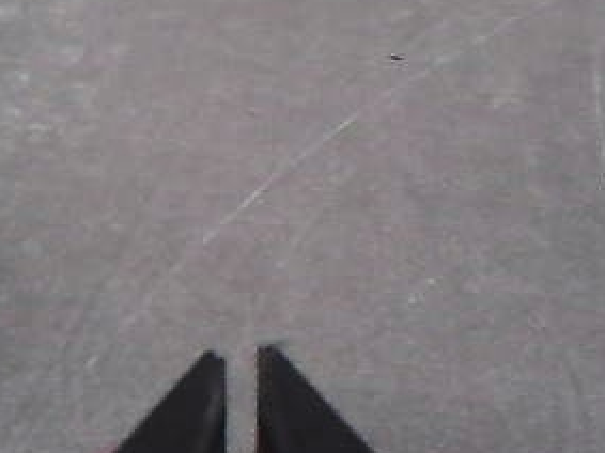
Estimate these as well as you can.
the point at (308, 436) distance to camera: 98 mm
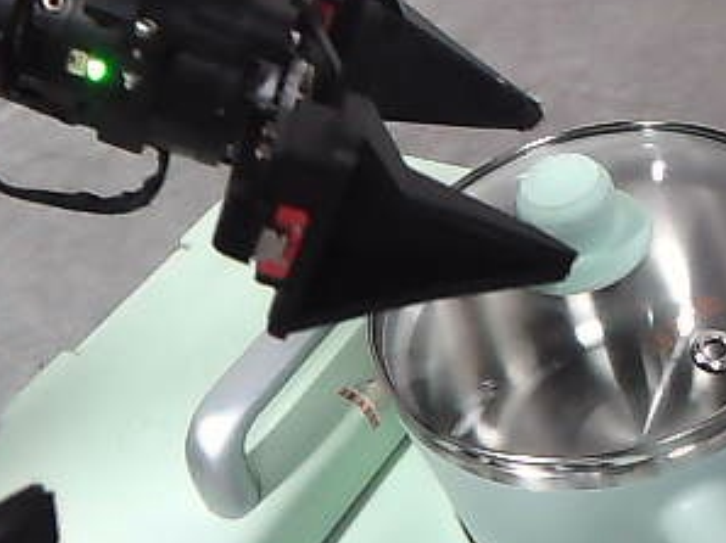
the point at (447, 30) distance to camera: 797 mm
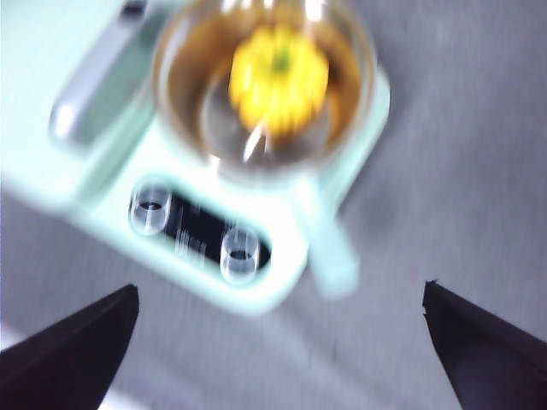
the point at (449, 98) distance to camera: 411 mm
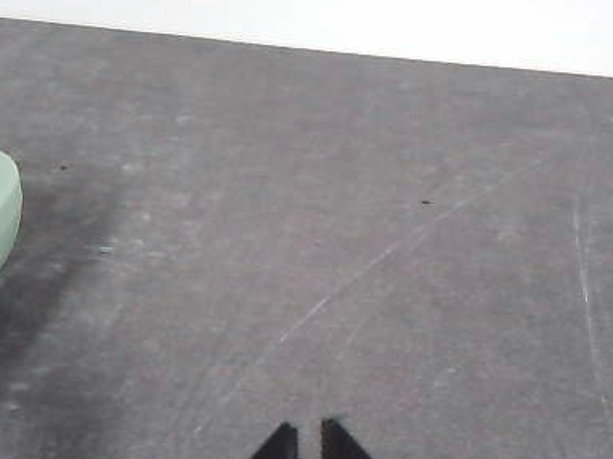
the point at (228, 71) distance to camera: 627 mm
